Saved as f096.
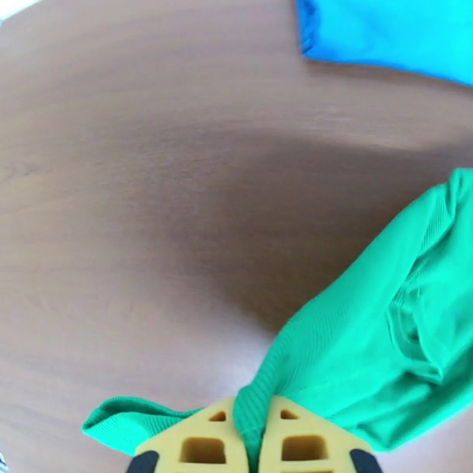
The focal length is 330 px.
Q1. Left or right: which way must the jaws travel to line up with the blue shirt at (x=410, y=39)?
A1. For the blue shirt at (x=410, y=39), it's right.

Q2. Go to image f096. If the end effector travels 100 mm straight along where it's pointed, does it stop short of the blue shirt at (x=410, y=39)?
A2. yes

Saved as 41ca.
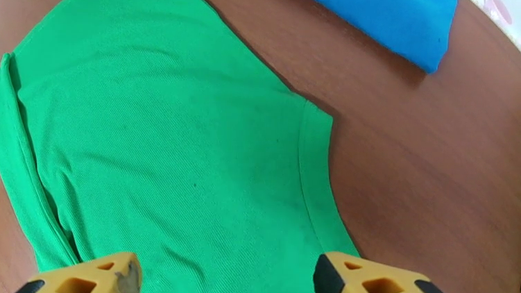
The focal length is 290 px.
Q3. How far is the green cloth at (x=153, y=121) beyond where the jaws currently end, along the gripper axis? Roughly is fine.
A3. 160 mm along the approach axis.

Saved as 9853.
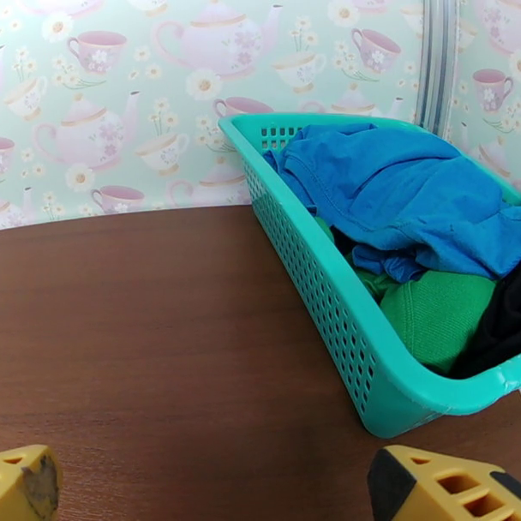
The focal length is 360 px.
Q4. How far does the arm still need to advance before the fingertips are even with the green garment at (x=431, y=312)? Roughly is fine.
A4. Close to 93 mm.

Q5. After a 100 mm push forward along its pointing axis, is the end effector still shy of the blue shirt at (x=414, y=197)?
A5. yes

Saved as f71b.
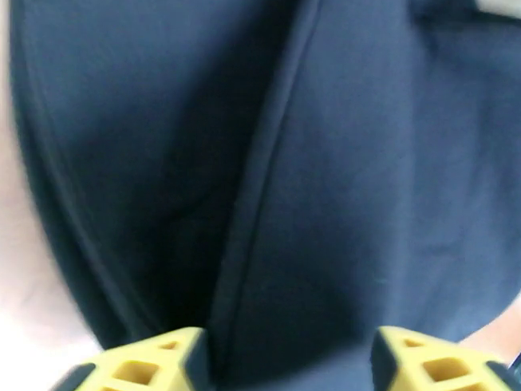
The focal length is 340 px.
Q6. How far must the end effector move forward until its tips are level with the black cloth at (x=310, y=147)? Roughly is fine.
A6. The black cloth at (x=310, y=147): 31 mm.

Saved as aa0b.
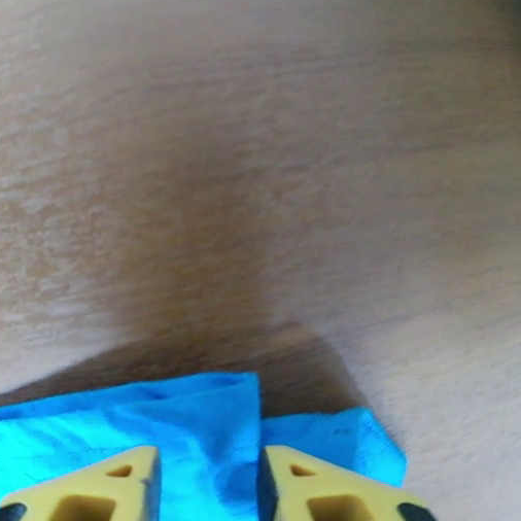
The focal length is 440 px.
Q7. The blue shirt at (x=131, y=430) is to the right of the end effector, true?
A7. no

